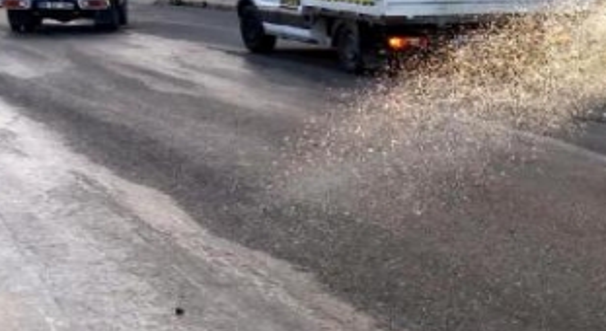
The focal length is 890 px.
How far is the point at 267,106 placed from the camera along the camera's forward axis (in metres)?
9.24

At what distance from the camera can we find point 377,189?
589 cm

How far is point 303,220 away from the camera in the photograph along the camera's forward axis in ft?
17.5

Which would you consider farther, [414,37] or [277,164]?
[414,37]

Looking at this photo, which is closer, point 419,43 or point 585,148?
point 585,148

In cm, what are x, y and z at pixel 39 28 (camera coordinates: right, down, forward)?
(-597, -312, 2031)

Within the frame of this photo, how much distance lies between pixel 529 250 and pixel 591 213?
31.6 inches

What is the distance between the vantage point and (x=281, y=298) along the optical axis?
4199 millimetres

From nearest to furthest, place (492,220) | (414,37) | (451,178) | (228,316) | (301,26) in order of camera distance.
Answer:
(228,316) → (492,220) → (451,178) → (414,37) → (301,26)

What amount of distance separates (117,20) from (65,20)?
113 centimetres

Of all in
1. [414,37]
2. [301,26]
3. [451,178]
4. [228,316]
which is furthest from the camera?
[301,26]

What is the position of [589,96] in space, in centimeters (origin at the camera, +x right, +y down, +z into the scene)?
(292, -70, 902)

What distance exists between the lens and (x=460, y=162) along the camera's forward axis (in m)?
6.54

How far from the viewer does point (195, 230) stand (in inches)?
207

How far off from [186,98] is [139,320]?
19.9 feet

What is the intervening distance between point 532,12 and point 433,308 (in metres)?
7.01

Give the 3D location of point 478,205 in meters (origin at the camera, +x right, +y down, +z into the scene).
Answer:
(1.08, 0.24, 5.50)

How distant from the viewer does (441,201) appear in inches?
220

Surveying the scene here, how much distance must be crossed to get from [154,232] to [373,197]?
140 cm

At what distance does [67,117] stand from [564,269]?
234 inches

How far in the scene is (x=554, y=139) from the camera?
724 centimetres

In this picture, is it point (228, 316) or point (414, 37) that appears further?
point (414, 37)

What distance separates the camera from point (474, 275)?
172 inches
